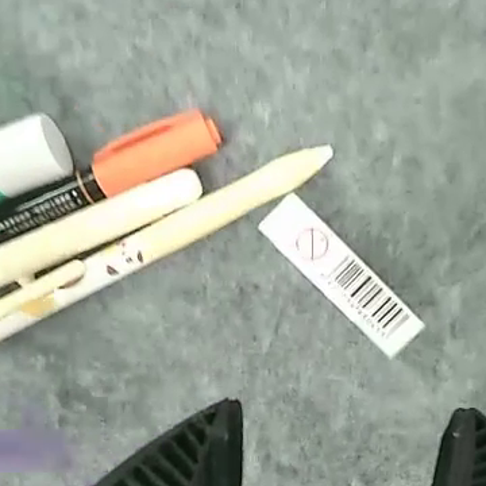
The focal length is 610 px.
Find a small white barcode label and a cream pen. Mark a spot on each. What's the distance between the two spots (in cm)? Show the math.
Small white barcode label: pixel (342, 274), depth ≈ 18.5 cm
Cream pen: pixel (173, 220), depth ≈ 18.9 cm
Difference across the image ≈ 5.5 cm
Depth difference = 18.9 − 18.5 = 0.4 cm
Straight-line distance = √(difference across the image² + depth difference²) = √(5.5² + 0.4²) = 5.5 cm
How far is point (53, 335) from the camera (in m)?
0.20
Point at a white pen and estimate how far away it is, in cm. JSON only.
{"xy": [53, 240], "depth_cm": 18.9}
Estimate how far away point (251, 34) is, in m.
0.19
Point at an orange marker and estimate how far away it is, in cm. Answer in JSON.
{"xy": [126, 153], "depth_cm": 18.6}
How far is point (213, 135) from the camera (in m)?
0.19
